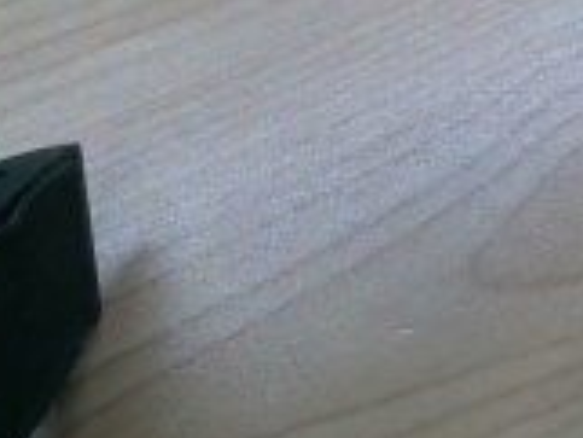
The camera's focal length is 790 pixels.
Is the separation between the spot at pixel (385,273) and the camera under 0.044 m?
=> no
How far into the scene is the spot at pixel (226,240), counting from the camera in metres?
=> 0.104 m
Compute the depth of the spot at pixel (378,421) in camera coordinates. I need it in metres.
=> 0.094 m
